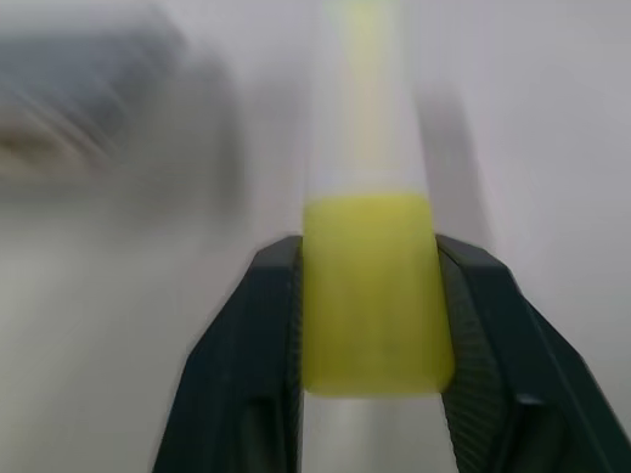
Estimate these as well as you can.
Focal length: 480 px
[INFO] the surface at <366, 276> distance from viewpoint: 0.084 m.
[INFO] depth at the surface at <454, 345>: 0.076 m.
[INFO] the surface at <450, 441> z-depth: 0.081 m.
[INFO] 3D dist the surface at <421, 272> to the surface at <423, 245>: 0.006 m.
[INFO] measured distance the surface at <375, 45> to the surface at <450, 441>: 0.092 m.
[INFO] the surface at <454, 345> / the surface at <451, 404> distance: 0.009 m.
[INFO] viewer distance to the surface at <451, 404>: 0.077 m.
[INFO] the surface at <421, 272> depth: 0.083 m.
